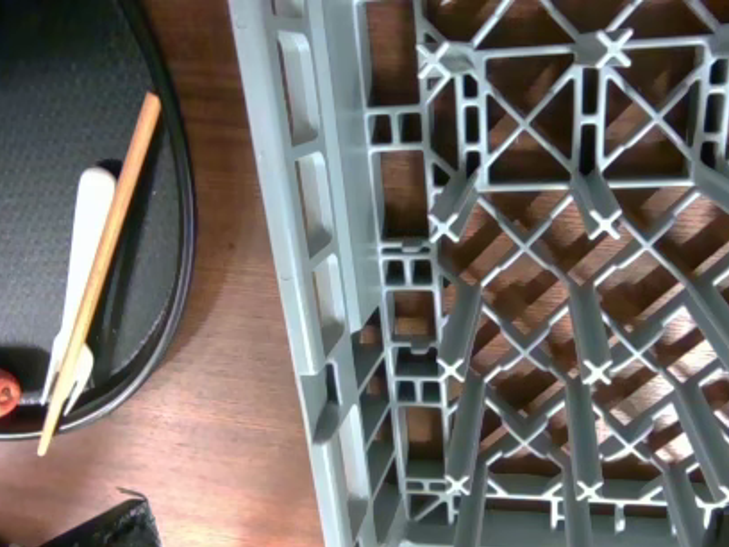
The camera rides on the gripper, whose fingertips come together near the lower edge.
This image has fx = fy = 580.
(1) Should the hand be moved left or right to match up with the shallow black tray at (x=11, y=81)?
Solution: left
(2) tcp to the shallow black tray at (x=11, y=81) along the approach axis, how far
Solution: 24.3 cm
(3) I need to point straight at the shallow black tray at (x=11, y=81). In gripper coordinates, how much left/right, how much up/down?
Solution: left by 21.6 cm, up by 6.1 cm
